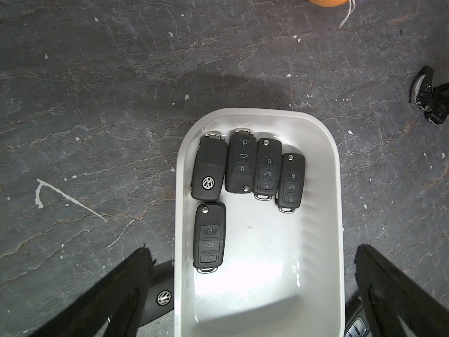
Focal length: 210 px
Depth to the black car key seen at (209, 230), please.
~22.1 centimetres

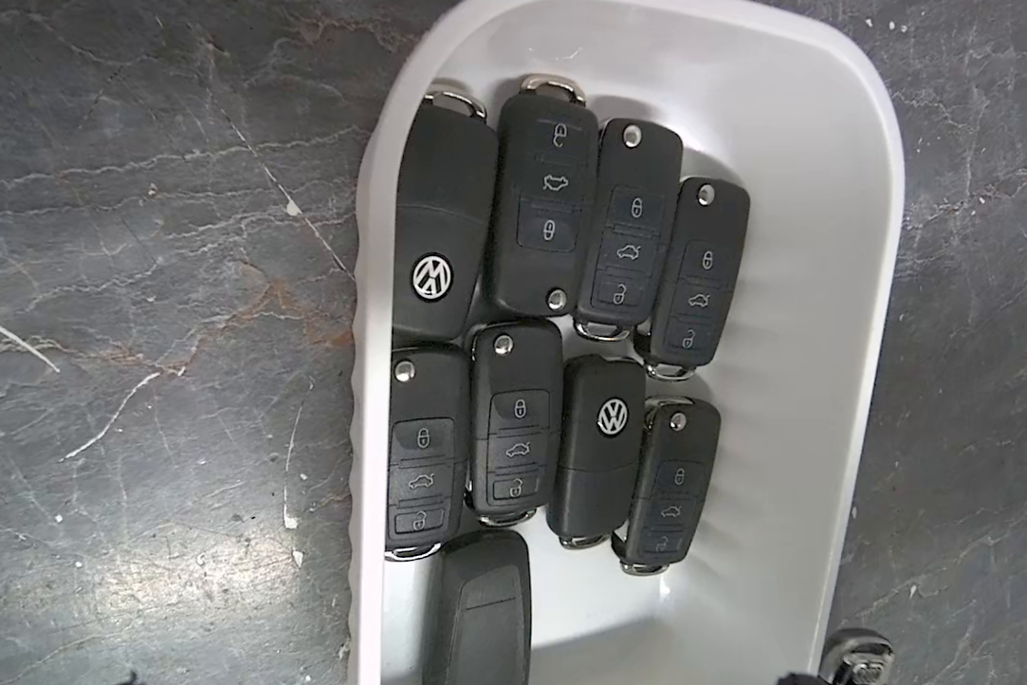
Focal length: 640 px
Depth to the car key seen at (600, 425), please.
~22.3 centimetres

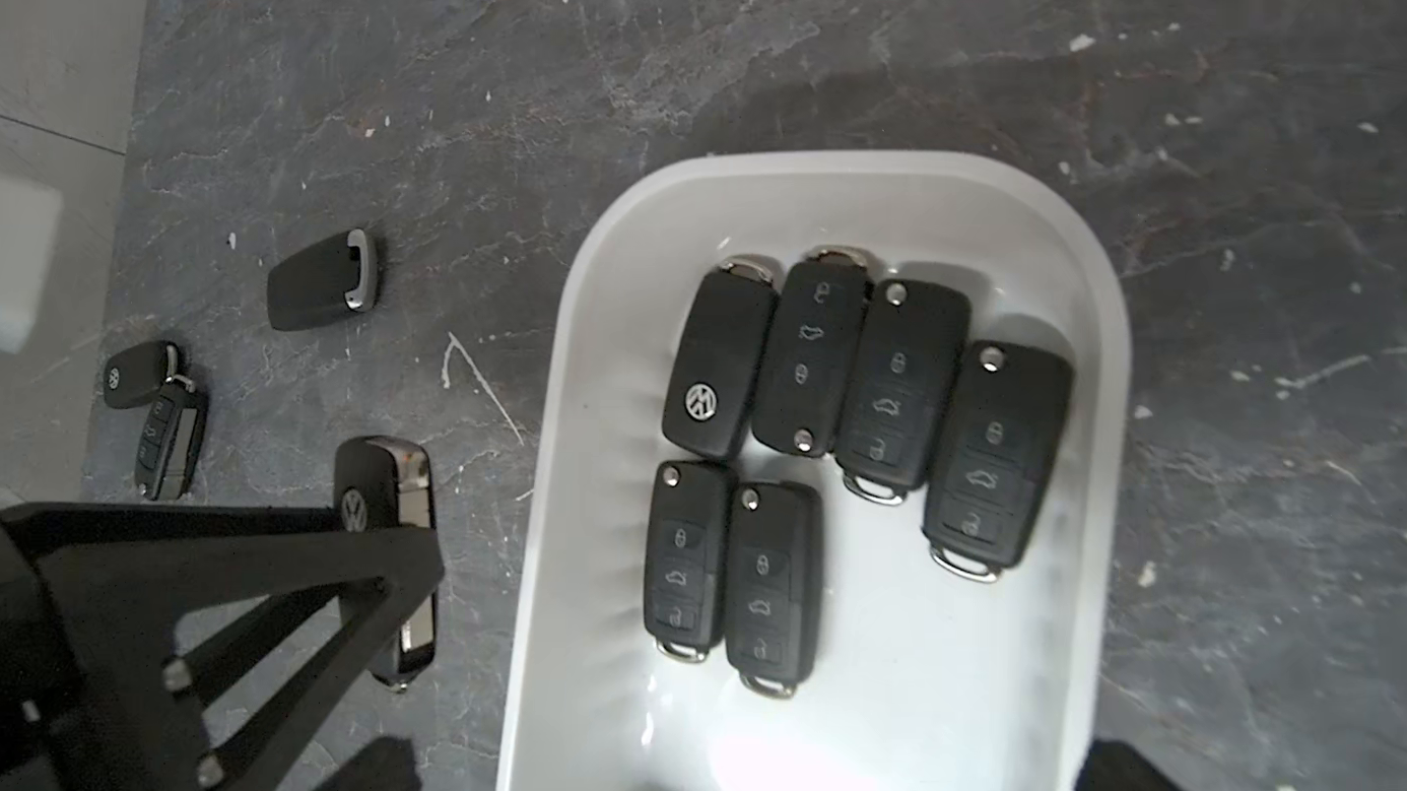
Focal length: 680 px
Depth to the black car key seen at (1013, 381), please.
~20.4 centimetres

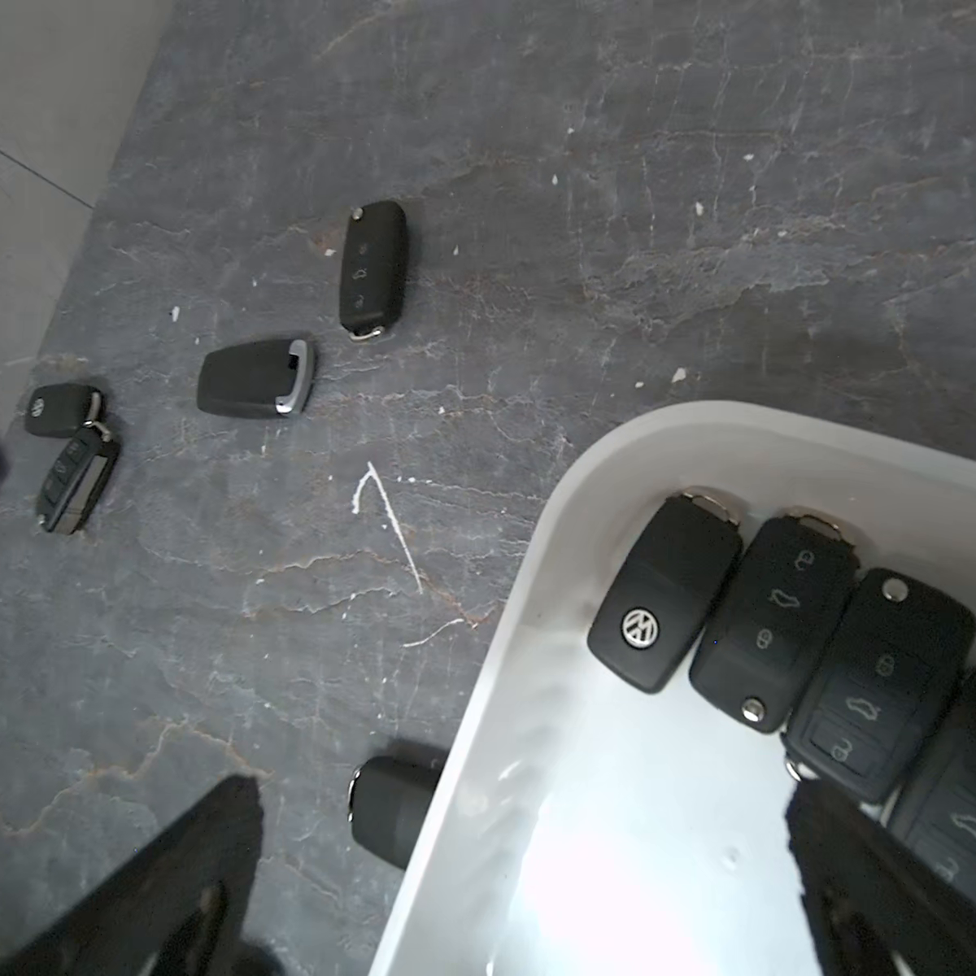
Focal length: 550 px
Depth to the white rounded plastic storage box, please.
~19.5 centimetres

